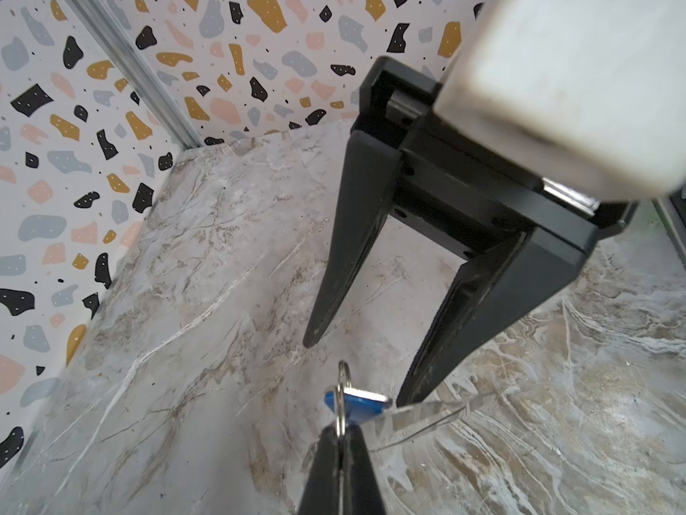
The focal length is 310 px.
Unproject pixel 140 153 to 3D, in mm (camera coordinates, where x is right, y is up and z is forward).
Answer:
(-391, 186, 600)

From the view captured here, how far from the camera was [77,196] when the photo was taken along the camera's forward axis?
0.49 metres

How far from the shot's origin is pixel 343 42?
527mm

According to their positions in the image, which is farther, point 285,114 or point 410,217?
point 285,114

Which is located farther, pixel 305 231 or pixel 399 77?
pixel 305 231

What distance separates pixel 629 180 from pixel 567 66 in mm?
16

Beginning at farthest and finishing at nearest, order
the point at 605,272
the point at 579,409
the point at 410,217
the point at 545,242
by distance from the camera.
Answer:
the point at 605,272 → the point at 579,409 → the point at 410,217 → the point at 545,242

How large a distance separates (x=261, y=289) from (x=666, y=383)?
400mm

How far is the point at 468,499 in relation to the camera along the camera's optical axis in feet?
0.79

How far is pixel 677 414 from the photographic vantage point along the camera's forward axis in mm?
237

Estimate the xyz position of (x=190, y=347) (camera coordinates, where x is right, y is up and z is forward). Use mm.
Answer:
(-193, -107, 388)

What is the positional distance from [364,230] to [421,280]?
25.1 cm

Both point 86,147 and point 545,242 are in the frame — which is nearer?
point 545,242

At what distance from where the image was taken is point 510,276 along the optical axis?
10.6 centimetres

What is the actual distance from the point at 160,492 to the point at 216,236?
1.019ft

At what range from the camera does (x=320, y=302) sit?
0.405 feet

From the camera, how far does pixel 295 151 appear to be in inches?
21.47

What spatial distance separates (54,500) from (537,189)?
0.52 m

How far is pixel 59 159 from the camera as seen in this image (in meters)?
0.47

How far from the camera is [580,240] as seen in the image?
0.333ft

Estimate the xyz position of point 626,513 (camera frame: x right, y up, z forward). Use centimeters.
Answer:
(19.8, -16.7, 21.5)

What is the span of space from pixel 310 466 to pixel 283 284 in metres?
0.20

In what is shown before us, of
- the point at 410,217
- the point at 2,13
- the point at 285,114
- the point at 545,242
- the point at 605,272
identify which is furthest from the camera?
the point at 285,114
